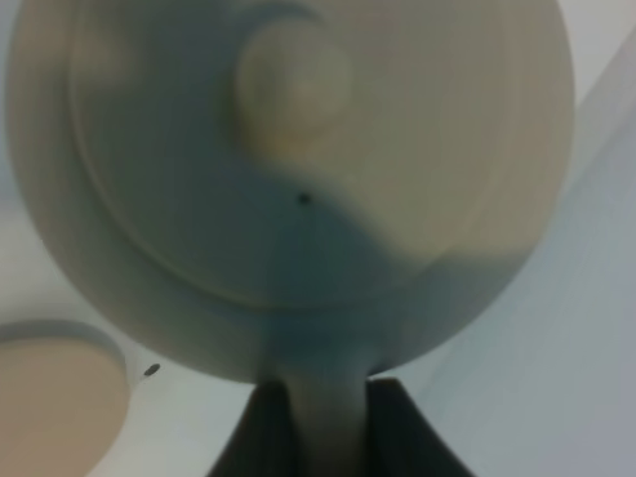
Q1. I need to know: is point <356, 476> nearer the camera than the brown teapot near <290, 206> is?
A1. Yes.

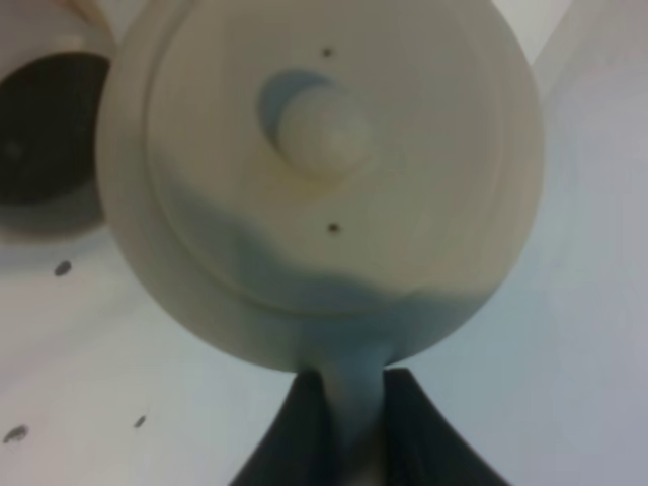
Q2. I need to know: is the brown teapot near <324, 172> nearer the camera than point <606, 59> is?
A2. Yes.

